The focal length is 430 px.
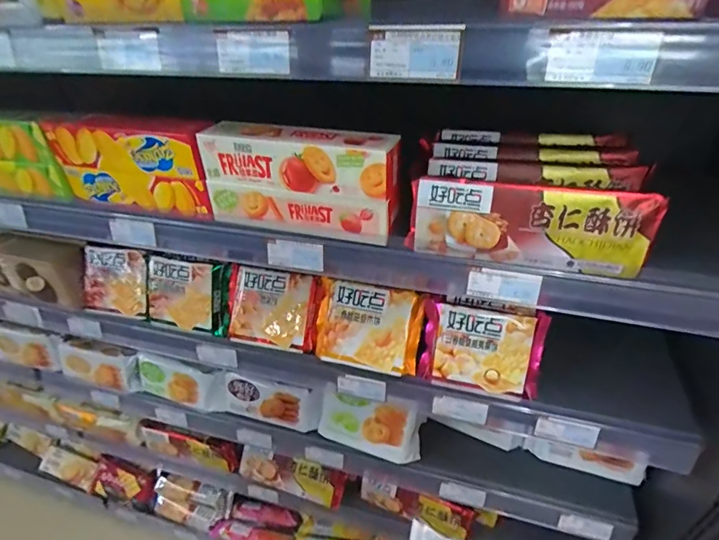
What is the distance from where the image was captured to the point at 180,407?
835 millimetres

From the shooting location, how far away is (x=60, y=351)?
0.860 m

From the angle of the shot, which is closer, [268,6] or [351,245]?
[268,6]

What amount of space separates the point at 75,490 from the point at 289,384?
0.884 m

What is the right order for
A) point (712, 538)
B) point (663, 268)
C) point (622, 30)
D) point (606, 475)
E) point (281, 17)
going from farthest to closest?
point (606, 475)
point (712, 538)
point (663, 268)
point (281, 17)
point (622, 30)

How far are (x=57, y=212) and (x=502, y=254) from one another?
586 millimetres

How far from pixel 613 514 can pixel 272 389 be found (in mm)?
584

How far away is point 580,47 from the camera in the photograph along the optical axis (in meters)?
0.325

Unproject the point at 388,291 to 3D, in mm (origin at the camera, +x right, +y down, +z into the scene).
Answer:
(40, 30, 599)

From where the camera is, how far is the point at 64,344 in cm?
85.4

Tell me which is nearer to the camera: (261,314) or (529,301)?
(529,301)

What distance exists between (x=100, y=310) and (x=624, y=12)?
78.9cm

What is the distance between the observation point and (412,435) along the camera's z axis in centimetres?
71.9

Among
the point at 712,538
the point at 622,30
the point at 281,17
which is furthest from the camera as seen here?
the point at 712,538

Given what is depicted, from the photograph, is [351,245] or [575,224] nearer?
[575,224]

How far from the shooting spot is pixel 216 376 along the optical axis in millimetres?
792

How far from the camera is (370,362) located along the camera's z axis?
601 millimetres

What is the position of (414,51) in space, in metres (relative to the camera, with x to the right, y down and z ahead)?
(0.046, -0.184, 0.359)

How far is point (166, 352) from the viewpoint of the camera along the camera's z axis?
74.8cm

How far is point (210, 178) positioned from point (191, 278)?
8.36 inches

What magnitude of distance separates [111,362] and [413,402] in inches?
23.09

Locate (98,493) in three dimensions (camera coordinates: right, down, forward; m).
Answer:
(-0.703, 0.603, 1.152)

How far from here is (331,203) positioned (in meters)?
0.482
